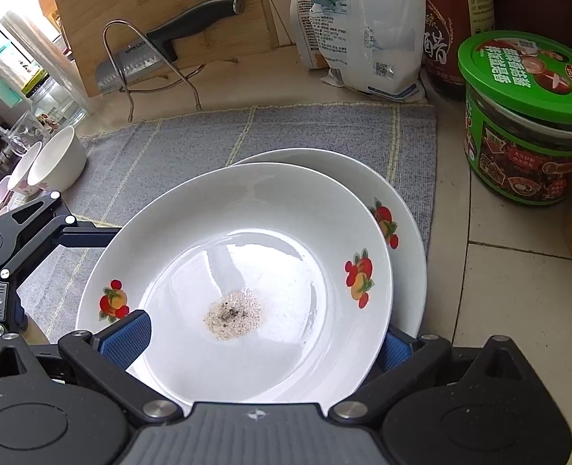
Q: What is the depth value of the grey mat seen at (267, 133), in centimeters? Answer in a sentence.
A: The camera is separated from the grey mat seen at (267, 133) by 28.7 cm.
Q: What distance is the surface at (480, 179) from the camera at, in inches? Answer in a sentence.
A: The distance from the camera to the surface at (480, 179) is 7.6 in.
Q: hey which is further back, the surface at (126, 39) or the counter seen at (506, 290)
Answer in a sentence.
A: Between the surface at (126, 39) and the counter seen at (506, 290), the greater distance from the camera belongs to the surface at (126, 39).
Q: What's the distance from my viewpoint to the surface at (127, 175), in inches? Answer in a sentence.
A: Along the camera's viewing axis, the surface at (127, 175) is 13.5 in out.
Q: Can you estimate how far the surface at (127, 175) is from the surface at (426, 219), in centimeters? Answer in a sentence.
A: The segment joining the surface at (426, 219) and the surface at (127, 175) has a length of 31.9 cm.
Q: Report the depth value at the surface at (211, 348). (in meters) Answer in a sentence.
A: The estimated depth of the surface at (211, 348) from the camera is 0.151 m.
